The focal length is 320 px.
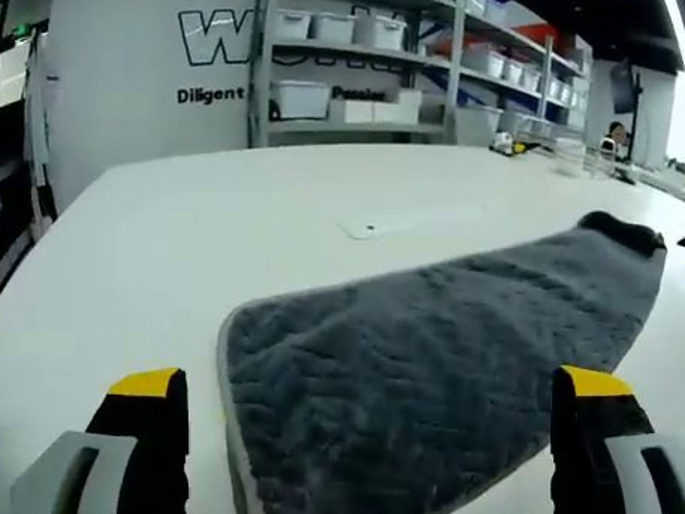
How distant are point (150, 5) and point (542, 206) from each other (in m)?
2.686

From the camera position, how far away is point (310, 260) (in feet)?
1.060

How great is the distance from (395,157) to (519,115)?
2.794 metres

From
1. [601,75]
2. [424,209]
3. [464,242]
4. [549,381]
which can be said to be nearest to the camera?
[549,381]

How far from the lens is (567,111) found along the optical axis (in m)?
3.555

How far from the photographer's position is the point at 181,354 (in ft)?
0.645

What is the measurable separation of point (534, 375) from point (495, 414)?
0.049m

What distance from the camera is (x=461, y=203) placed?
0.511 metres

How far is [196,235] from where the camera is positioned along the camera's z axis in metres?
0.360

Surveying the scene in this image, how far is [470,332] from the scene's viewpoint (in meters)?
0.219

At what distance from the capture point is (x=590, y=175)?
98.1 cm

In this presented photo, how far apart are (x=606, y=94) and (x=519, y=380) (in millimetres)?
6338

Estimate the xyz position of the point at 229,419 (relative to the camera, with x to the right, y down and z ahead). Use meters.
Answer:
(-0.063, 0.089, 0.150)

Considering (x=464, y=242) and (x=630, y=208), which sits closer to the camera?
(x=464, y=242)

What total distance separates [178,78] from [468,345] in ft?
8.362

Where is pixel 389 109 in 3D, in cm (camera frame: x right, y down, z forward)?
(35.4, -114.2, 226.0)

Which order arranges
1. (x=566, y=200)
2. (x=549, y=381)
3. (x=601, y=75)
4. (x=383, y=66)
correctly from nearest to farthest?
(x=549, y=381), (x=566, y=200), (x=383, y=66), (x=601, y=75)

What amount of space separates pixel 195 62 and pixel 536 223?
2.467 m

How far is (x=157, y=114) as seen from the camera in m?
1.923

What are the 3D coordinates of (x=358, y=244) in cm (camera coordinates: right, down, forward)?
(1.8, -1.4, 35.9)

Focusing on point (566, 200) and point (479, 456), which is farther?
point (566, 200)

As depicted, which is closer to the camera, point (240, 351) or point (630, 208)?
point (240, 351)

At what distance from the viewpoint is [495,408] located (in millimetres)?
159
